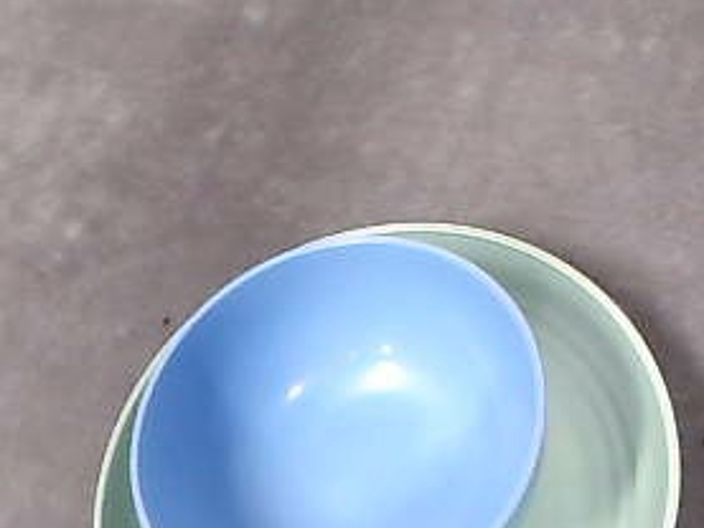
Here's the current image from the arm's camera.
[request] What's the camera depth reading for the spot at (13, 222) in cm? Reply in plain English.
[reply] Looks like 53.3 cm.
[request] The bowl at (336, 422) is it farther from camera than the spot at (105, 171)? (yes/no)
[reply] no
[request] I need to know if the spot at (407, 19) is closer than 120 cm to the camera. (yes/no)
[reply] yes
[request] Would you say the spot at (593, 16) is behind the spot at (512, 328), depth-wise, from the camera's view? (yes/no)
[reply] yes
[request] Give the depth of the spot at (593, 161) relative to the camera. (Unit: cm) Reply in plain English.
[reply] Depth: 45.0 cm.
